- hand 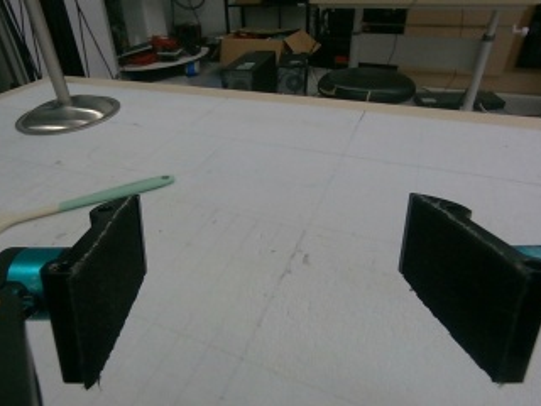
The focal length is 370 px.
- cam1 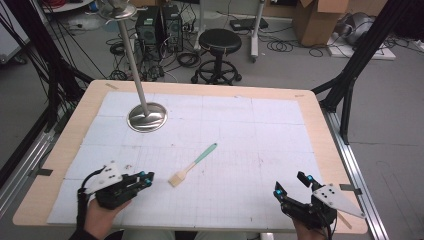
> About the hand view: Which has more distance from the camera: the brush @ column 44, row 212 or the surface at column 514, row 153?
surface at column 514, row 153
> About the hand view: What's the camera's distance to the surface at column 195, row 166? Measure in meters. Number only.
0.379
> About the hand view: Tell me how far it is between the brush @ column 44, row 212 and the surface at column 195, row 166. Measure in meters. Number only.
0.149
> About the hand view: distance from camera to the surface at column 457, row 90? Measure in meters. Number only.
2.284
